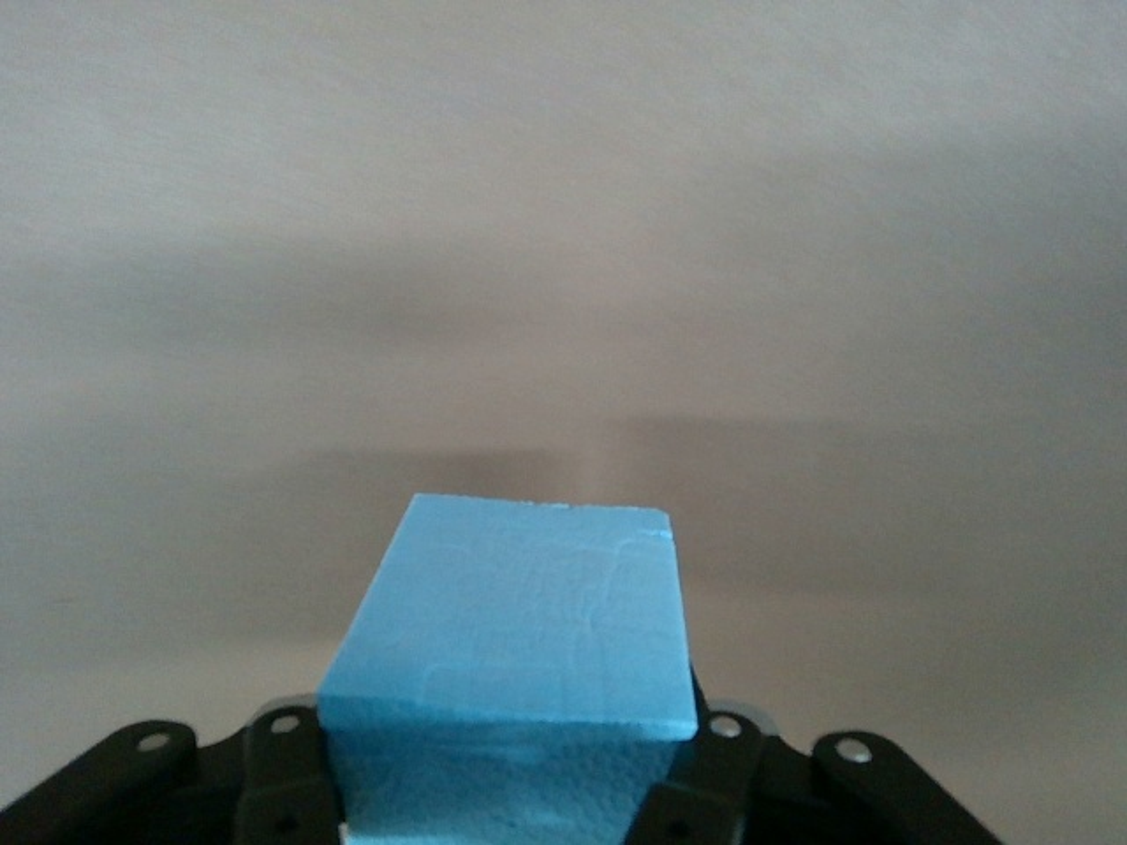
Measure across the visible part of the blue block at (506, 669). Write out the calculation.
True size ≈ 5.9 cm
Edges: (330, 669), (689, 669)
Apparent size = 689 − 330 = 359 px
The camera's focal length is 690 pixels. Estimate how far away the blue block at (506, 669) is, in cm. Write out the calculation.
Depth = focal length × true size / apparent size = 690 × 5.9 / 359 = 11.3 cm
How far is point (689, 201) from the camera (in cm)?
19.5
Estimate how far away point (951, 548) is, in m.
0.233
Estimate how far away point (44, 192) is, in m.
0.199
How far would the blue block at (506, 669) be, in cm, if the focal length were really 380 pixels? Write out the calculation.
Depth = focal length × true size / apparent size = 380 × 5.9 / 359 = 6.2 cm
